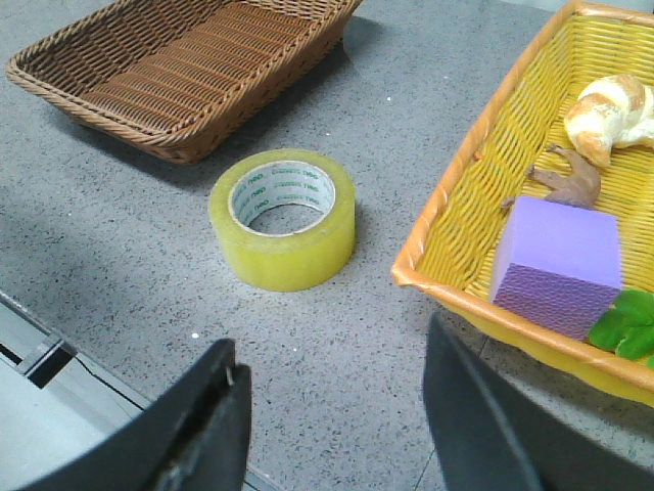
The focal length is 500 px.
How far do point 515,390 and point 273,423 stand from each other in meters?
0.26

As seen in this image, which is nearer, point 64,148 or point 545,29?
point 545,29

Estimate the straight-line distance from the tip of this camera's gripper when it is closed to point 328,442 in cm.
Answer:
21.2

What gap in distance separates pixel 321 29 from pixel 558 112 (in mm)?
242

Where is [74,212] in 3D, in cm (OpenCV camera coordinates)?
(-22.2, -1.9, 45.1)

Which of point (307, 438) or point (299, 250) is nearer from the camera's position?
point (307, 438)

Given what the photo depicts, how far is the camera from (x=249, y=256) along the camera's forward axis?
0.35 m

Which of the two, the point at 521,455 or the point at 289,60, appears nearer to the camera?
the point at 521,455

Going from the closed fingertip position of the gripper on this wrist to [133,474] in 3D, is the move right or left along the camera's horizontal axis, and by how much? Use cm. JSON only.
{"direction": "left", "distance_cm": 2.7}

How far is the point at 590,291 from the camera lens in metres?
0.29

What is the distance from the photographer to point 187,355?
351 millimetres

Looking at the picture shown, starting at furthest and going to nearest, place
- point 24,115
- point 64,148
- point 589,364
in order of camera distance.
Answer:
point 24,115, point 64,148, point 589,364

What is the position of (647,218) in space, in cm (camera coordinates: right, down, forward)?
(25.3, -1.2, 39.7)

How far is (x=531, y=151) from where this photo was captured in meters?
0.44

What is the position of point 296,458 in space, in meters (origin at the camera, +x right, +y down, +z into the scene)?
(-0.016, 0.134, 0.301)

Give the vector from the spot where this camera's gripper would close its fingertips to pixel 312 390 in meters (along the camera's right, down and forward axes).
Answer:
(-0.011, 0.070, 0.212)

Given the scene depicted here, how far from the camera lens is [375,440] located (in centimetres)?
30.6

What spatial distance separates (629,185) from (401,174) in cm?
18.8

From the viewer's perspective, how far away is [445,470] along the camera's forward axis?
10.2 cm

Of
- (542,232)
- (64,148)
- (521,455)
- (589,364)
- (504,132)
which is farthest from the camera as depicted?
(64,148)

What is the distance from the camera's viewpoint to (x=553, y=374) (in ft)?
1.07

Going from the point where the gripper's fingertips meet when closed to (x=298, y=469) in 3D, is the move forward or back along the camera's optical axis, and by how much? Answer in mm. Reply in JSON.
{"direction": "forward", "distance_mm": 181}

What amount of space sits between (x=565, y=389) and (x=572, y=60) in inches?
13.11

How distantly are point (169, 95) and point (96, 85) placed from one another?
89mm

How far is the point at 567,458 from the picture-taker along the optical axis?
66 mm

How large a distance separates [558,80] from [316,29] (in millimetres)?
238

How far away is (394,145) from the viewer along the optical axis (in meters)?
0.49
